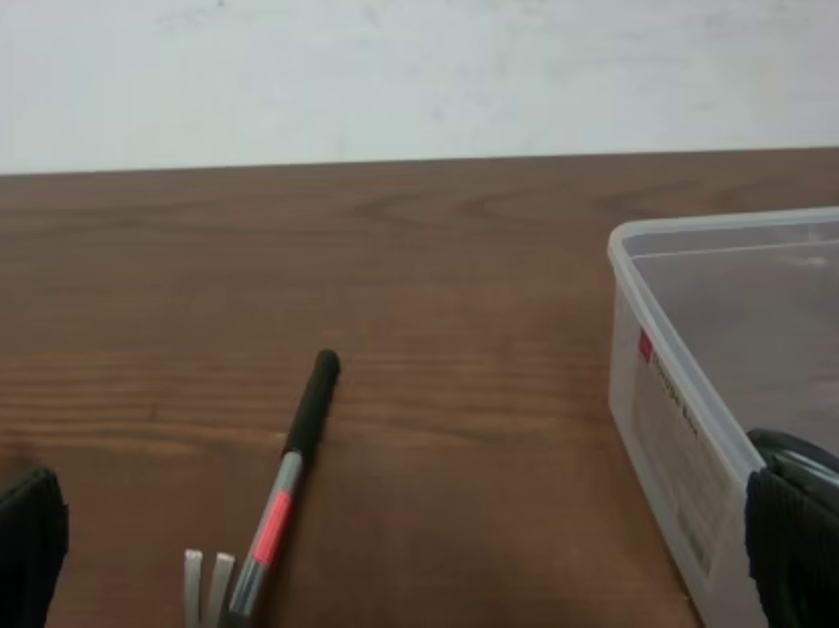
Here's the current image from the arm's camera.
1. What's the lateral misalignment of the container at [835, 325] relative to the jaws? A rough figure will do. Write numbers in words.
Right nine inches
